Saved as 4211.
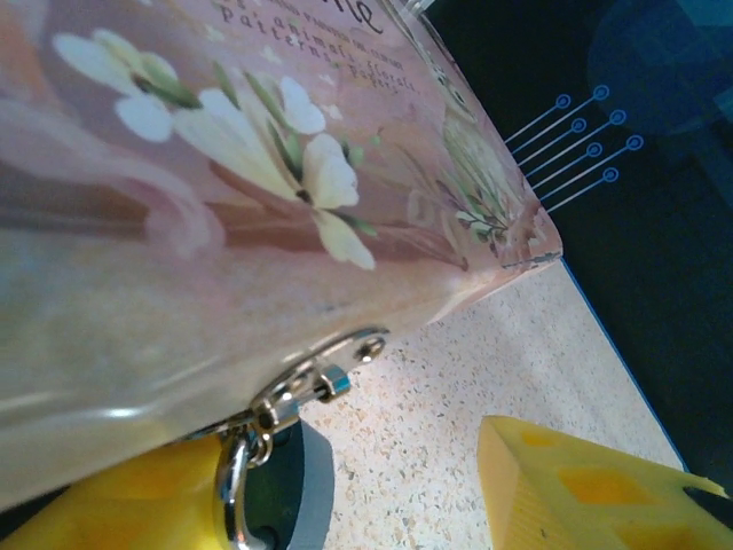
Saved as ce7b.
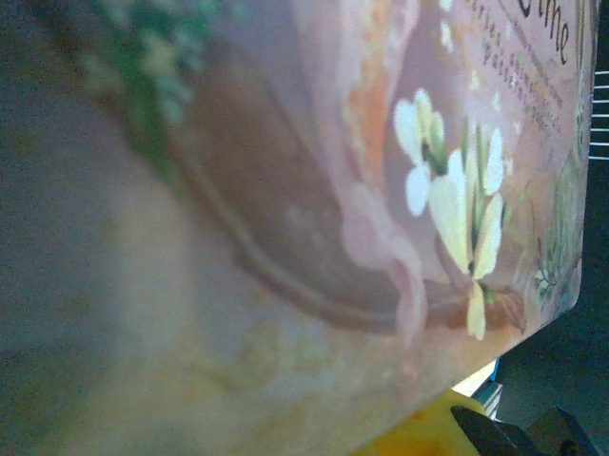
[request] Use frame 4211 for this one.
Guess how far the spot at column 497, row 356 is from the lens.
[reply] Depth: 27.3 cm.
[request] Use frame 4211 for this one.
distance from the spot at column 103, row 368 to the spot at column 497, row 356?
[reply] I get 25.5 cm.
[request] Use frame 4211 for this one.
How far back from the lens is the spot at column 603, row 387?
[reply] Close to 40.3 cm.
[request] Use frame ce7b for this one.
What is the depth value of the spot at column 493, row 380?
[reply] About 58.2 cm.
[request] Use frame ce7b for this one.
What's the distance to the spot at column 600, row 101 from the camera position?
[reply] It's roughly 49.2 cm from the lens.
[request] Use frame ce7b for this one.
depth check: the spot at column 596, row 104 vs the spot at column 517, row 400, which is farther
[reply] The spot at column 517, row 400.
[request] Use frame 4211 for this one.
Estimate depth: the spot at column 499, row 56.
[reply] I'd say 60.2 cm.
